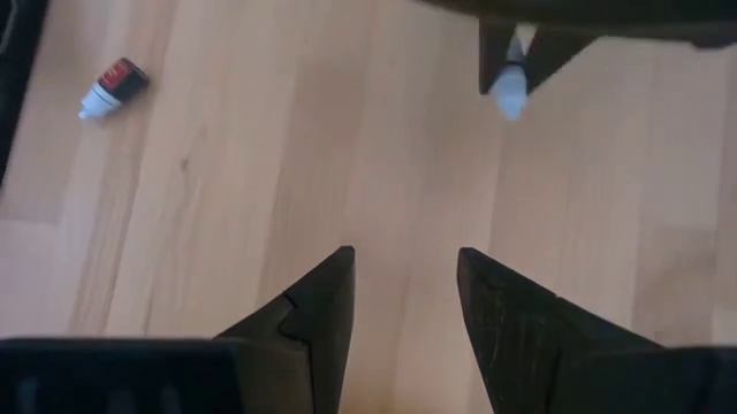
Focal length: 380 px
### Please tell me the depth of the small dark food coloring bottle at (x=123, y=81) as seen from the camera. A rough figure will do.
Roughly 0.24 metres.

